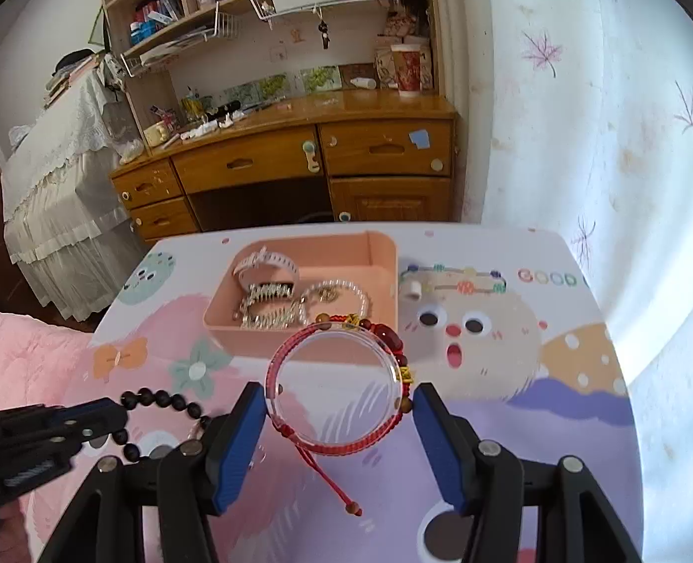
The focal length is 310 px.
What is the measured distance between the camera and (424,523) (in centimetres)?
15.5

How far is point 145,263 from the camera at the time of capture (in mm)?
438

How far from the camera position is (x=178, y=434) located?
0.731ft

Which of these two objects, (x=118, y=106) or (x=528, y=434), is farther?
(x=118, y=106)

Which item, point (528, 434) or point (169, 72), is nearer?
point (528, 434)

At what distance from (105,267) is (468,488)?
4.939 ft

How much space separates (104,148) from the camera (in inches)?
34.01

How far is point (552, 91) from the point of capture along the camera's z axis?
27.2 cm

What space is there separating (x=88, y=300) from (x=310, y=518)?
5.800 feet

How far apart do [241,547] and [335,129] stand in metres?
0.804

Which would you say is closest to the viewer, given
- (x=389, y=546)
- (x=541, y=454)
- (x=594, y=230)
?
(x=389, y=546)

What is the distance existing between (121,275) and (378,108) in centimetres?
119.9

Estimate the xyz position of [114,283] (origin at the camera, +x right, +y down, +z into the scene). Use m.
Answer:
(-1.105, -0.018, 1.146)

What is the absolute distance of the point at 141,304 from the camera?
1.188ft

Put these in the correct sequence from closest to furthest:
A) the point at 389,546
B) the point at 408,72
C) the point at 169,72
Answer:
the point at 389,546 < the point at 408,72 < the point at 169,72

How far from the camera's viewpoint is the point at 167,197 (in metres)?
0.912

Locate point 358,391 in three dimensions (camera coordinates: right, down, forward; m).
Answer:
(0.010, 0.091, 0.241)

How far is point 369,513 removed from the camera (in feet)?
0.548

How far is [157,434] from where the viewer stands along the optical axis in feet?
0.731

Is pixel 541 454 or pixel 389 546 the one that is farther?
pixel 541 454

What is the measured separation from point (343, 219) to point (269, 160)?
27.9 cm

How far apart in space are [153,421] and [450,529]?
11.07 inches

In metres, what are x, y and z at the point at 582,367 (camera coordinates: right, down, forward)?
(0.227, 0.076, 0.216)
